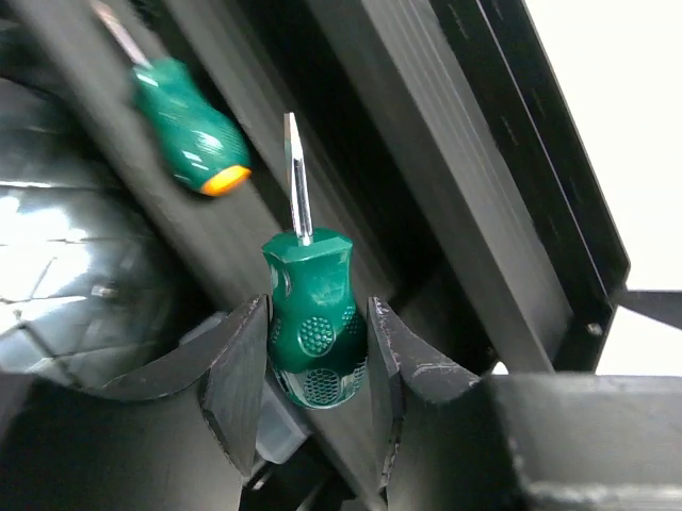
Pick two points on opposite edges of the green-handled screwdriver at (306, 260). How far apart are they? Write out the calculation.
Real size ≈ 2.5 cm
Endpoints: (268, 262), (350, 258)
Size in pixels = √((350 − 268)² + (262 − 258)²) = 82 px
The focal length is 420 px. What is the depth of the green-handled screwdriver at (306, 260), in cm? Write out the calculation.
Distance = focal length × real size / size in pixels = 420 × 2.5 / 82 = 12.8 cm
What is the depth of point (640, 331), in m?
0.270
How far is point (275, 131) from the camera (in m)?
0.234
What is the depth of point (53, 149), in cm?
29.0
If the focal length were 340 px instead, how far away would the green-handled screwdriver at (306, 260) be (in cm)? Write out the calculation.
Distance = focal length × real size / size in pixels = 340 × 2.5 / 82 = 10.4 cm
